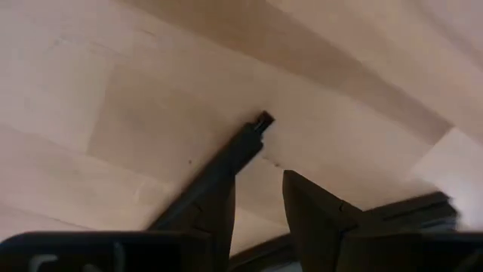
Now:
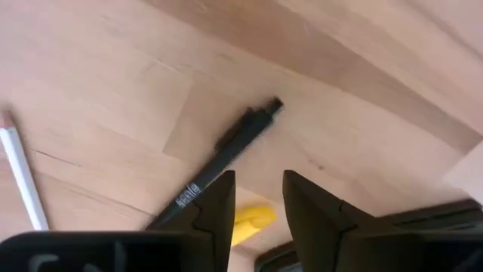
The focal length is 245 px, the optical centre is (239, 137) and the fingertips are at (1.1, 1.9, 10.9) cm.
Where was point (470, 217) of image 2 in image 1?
[439, 213]
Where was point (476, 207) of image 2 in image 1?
[444, 201]
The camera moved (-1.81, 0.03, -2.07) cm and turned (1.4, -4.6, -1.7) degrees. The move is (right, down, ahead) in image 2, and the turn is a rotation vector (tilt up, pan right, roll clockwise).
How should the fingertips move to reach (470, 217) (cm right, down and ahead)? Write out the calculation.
Match in image 1: (439, 213)
Lens distortion: small
Without the rotation = (439, 213) rotated by (-1.4, 4.6, 1.7) degrees = (473, 232)
Shift in y = 232 - 217 = 15 px
Pixels from centre = 232 - 137 = 95 px
Depth = (focal length × move down - pixels from centre × move ahead) / shift = (245 × 0.03 - 95 × (-2.07)) / 15 = (7.35 - (-196.65)) / 15 = 204 / 15 = 13.6 cm
Right of the camera ≈ 13.0 cm
Down from the camera ≈ 4.5 cm
Offset = (right, down, depth) - fingertips = (13.0, 4.5, 13.6) - (1.1, 1.9, 10.9) = (11.9, 2.6, 2.7) cm
Between the fingers? no
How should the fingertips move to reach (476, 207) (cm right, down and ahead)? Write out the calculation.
Match in image 1: (444, 201)
Lens distortion: small, but the parallax is too slight for a reliable depth
Depth by eye ≈ 14.3 cm
Right of the camera ≈ 14.0 cm
Down from the camera ≈ 4.1 cm
Offset = (right, down, depth) - fingertips = (14.0, 4.1, 14.3) - (1.1, 1.9, 10.9) = (12.9, 2.2, 3.4) cm
Between the fingers? no
